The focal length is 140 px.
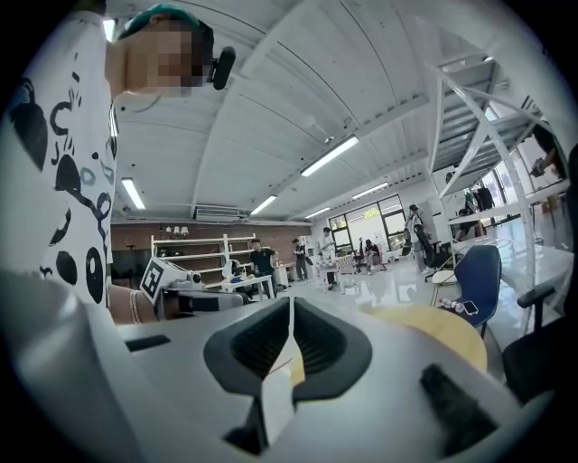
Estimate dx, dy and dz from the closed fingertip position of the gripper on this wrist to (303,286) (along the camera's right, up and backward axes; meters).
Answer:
(0.407, -1.779, -4.201)

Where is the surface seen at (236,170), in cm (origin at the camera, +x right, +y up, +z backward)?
(-116.1, 126.2, -258.3)

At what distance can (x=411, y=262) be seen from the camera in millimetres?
3552

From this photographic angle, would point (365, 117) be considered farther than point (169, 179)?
No

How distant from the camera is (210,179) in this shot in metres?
2.621

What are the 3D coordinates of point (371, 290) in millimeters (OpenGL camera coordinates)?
(1755, -1316, -2600)

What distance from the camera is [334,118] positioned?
5.583 feet

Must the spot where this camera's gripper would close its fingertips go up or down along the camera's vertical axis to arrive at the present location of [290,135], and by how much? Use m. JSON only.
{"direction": "up", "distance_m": 1.638}

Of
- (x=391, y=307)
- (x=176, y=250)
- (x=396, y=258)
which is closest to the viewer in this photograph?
(x=391, y=307)

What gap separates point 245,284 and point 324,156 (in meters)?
2.500

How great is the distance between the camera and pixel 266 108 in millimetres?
1425

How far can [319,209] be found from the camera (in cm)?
501.1

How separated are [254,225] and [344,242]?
3.598 meters

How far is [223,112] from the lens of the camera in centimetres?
117.8

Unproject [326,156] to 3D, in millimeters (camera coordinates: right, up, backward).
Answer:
(582, 1245, -2085)

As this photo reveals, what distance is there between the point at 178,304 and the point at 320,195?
15.831 feet

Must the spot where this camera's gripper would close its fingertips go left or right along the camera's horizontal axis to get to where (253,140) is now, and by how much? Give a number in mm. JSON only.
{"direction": "left", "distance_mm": 624}

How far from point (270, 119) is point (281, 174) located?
4.894 feet

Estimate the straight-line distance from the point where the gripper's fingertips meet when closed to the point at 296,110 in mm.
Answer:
2245

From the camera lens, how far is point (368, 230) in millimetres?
4974

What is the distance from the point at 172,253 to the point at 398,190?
7.664 metres

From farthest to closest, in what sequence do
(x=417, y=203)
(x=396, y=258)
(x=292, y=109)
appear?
(x=396, y=258) > (x=417, y=203) > (x=292, y=109)

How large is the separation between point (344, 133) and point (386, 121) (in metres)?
0.738

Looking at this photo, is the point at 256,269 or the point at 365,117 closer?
the point at 365,117

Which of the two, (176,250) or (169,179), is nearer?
(169,179)

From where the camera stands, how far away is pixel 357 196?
4.298m

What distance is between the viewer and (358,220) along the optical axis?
5129mm
